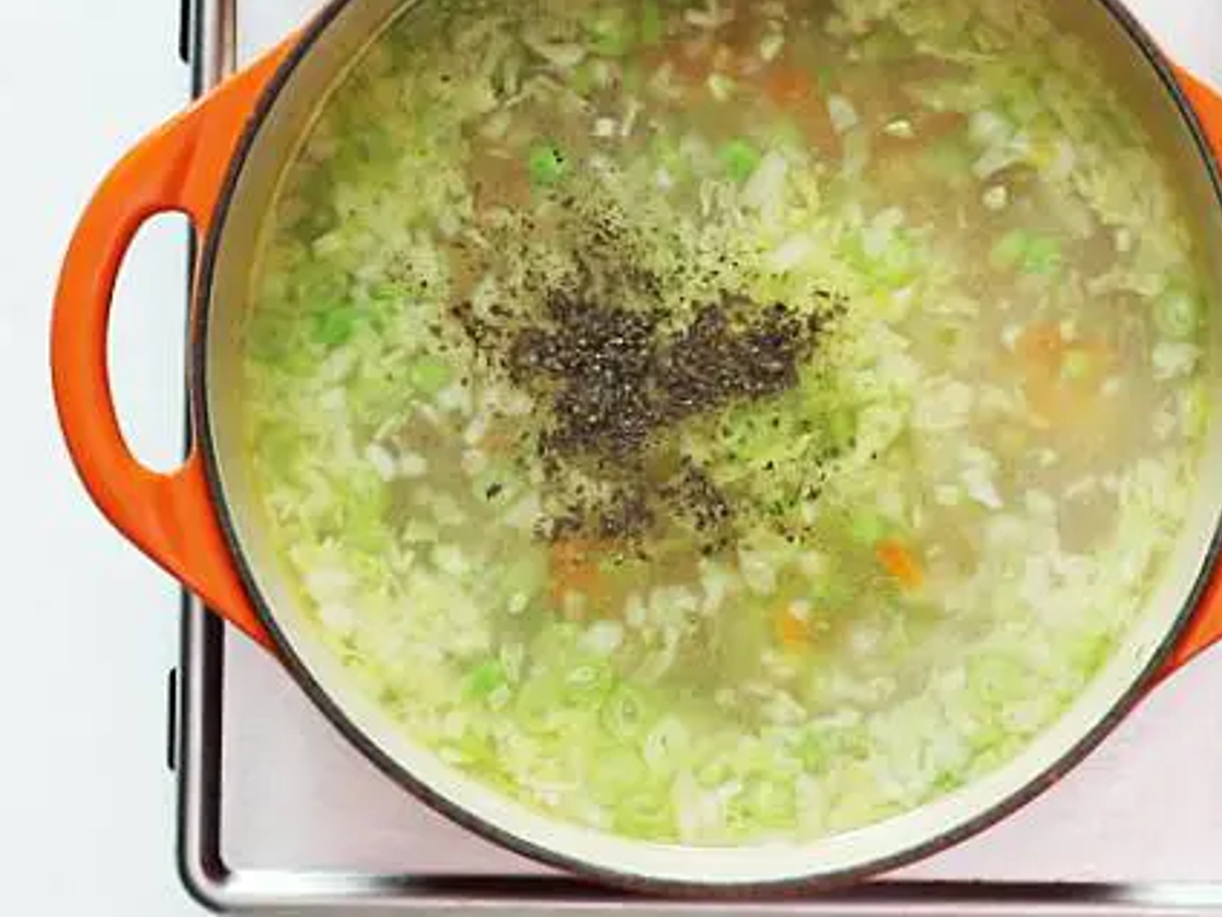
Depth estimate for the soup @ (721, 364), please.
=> Around 91.4 cm.
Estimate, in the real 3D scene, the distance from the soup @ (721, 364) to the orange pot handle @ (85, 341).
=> Approximately 15.1 cm.
